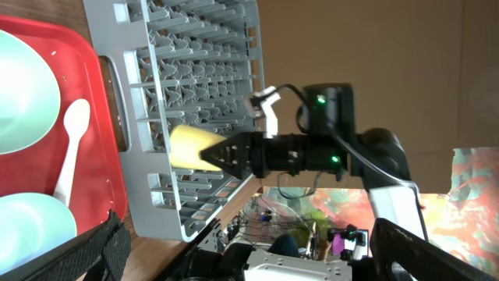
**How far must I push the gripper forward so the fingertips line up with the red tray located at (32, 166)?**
0.183 meters.

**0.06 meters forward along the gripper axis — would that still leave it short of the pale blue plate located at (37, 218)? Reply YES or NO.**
YES.

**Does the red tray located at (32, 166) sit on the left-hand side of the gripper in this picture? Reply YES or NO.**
YES.

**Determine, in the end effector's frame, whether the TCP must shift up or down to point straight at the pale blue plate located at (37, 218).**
Down.

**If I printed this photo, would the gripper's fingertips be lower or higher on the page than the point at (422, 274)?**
Higher.

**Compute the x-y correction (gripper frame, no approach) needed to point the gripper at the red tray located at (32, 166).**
Left by 0.259 meters, down by 0.086 meters.

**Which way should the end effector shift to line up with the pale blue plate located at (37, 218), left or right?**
Left.

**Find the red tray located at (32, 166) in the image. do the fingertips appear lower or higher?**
Lower.

